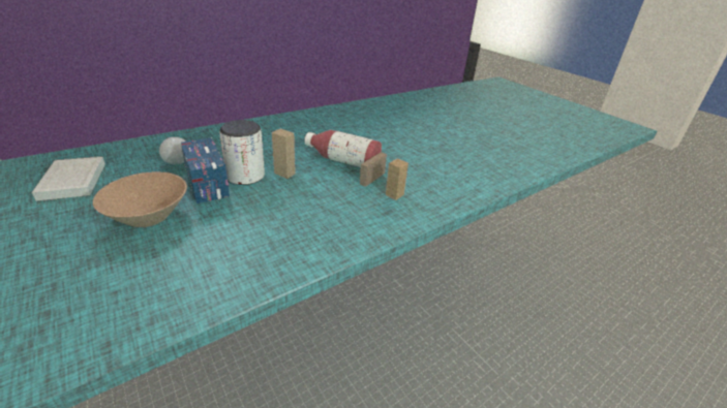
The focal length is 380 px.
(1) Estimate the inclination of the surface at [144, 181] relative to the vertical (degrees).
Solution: 34
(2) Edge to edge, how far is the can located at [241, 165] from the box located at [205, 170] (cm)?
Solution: 0.8
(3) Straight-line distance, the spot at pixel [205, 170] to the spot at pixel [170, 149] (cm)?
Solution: 15.5
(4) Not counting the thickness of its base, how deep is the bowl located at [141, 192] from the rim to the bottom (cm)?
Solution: 4.5
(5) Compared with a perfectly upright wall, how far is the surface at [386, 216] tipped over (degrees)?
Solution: 90
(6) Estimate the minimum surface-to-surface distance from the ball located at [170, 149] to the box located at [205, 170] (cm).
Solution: 2.3
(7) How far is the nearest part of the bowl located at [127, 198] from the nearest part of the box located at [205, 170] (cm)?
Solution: 1.1
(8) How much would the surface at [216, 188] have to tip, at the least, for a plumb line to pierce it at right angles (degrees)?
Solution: 90
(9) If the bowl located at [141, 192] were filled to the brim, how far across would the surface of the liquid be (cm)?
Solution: 12.9
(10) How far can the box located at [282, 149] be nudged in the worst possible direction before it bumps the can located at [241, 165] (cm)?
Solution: 2.0
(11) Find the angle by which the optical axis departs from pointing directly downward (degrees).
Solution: 55
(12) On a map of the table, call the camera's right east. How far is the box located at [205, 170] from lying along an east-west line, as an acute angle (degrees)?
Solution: 61
